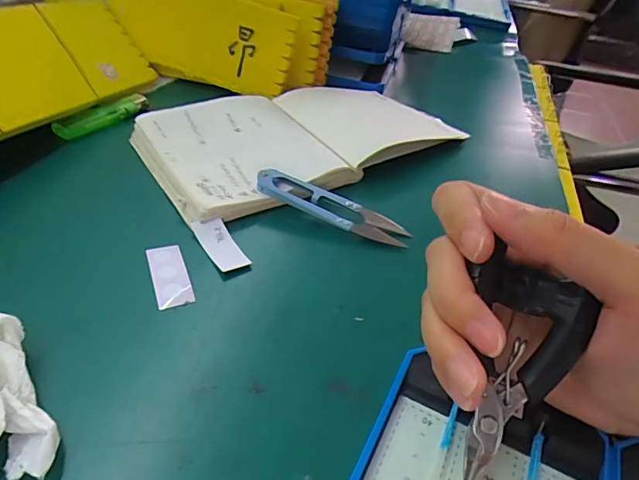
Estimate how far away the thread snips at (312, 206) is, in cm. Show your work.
Edges: (258, 171), (410, 236)
True span ≈ 10.7 cm
Apparent span = √((410 − 258)² + (236 − 171)²) = 165 px
Focal length ≈ 460 px
Distance from the camera = focal length × true span / apparent span = 460 × 10.7 / 165 = 29.8 cm
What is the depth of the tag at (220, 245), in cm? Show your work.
Edges: (198, 221), (232, 270)
True span ≈ 3.6 cm
Apparent span = √((232 − 198)² + (270 − 221)²) = 60 px
Distance from the camera = focal length × true span / apparent span = 460 × 3.6 / 60 = 27.6 cm
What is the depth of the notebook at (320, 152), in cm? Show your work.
Edges: (163, 190), (466, 132)
True span ≈ 24.7 cm
Apparent span = √((466 − 163)² + (190 − 132)²) = 309 px
Distance from the camera = focal length × true span / apparent span = 460 × 24.7 / 309 = 36.8 cm
